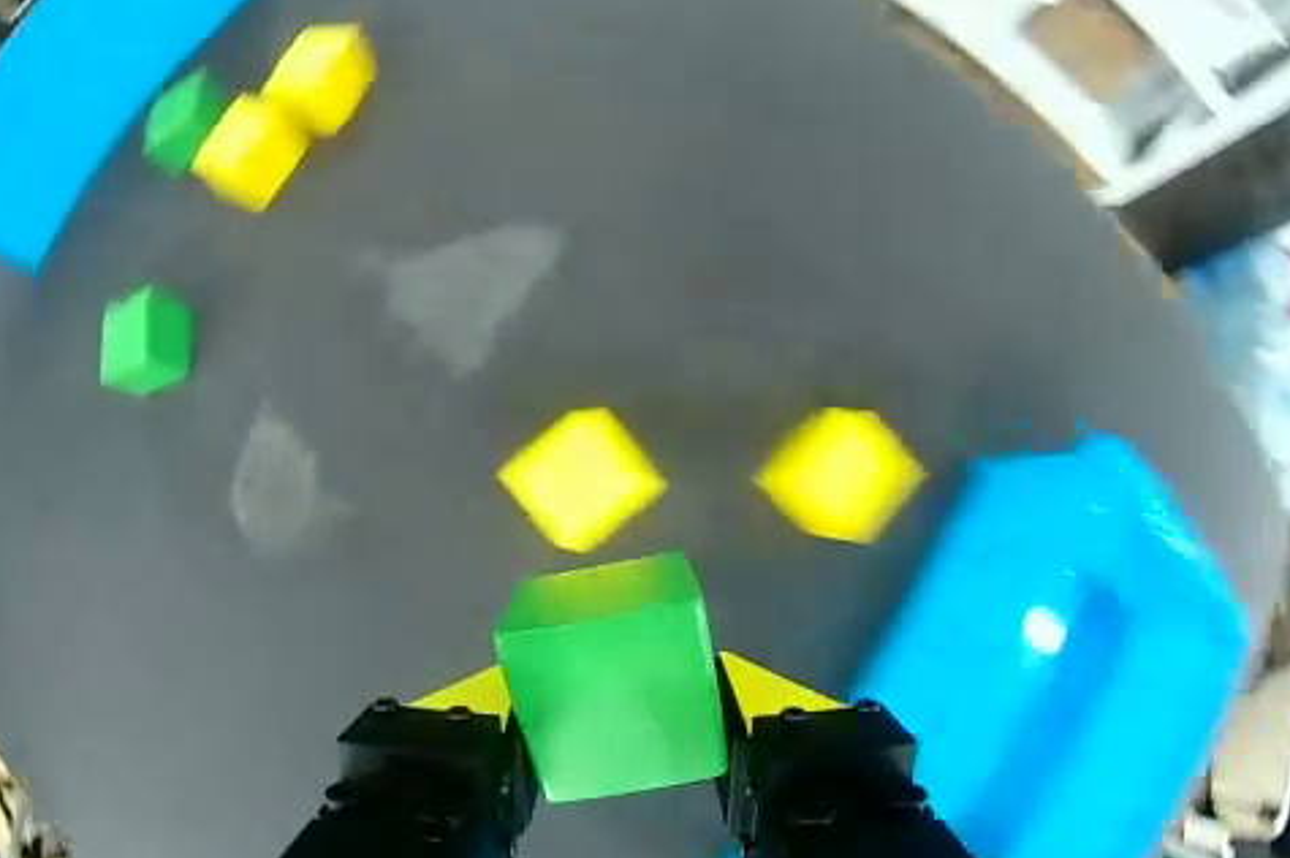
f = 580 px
**Question:** how far and which way, in camera directions (left/right, up/down, forward/back), is the green cube at pixel (x=604, y=647) from the yellow cube at pixel (x=585, y=479)? (Unit: cm)
**Answer:** 1.1cm to the right, 2.4cm down, 7.2cm back

**Question:** With fingers that open to 7.9cm, is the yellow cube at pixel (x=585, y=479) narrow enough for the gripper to close around it?
**Answer:** yes

